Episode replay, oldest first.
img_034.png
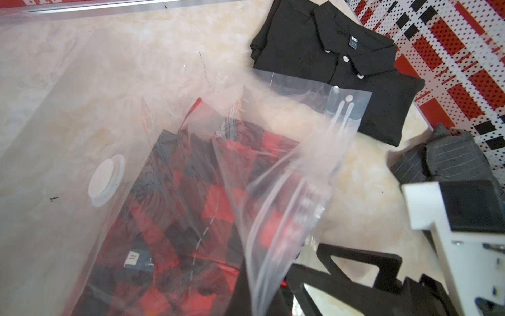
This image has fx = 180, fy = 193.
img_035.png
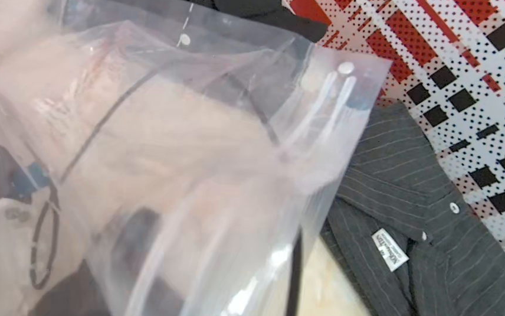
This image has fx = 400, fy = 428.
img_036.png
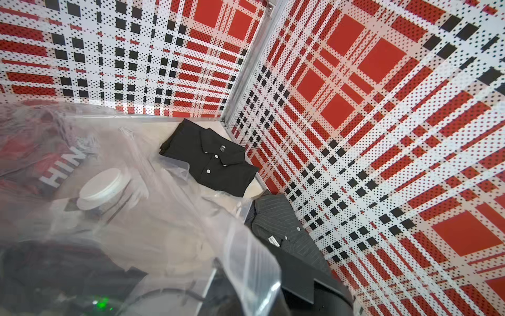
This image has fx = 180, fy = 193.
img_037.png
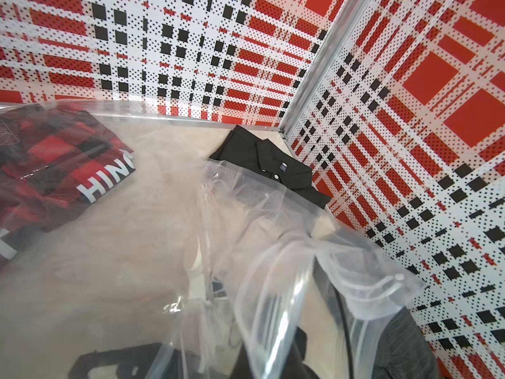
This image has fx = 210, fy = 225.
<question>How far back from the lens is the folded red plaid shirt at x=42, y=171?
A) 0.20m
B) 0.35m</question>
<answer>B)</answer>
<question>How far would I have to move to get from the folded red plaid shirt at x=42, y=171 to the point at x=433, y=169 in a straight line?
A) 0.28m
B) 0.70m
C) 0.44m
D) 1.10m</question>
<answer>B)</answer>
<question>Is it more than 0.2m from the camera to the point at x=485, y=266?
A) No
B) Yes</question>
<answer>B)</answer>
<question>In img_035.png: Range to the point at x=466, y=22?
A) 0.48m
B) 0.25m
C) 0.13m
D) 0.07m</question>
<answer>A)</answer>
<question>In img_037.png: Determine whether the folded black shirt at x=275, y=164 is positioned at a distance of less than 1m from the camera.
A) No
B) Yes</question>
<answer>B)</answer>
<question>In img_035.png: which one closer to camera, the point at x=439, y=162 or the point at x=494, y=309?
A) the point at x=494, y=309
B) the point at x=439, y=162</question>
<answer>A)</answer>
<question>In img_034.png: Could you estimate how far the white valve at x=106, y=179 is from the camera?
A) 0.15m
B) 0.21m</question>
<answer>B)</answer>
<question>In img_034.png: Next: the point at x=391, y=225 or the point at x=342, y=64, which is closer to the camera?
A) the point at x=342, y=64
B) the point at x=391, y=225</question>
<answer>B)</answer>
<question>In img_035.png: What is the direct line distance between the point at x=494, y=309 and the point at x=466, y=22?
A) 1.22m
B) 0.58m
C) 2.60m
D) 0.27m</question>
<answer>D)</answer>
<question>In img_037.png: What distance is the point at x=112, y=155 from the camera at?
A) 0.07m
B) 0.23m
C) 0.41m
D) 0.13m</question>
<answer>C)</answer>
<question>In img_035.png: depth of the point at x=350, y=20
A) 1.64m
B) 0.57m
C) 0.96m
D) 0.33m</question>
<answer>B)</answer>
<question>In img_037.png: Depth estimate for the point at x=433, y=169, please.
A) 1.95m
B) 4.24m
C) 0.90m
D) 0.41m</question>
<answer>D)</answer>
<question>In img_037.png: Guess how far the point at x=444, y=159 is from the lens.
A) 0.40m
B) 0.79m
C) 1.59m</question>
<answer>A)</answer>
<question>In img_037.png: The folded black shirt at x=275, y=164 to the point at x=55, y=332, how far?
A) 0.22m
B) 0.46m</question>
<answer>B)</answer>
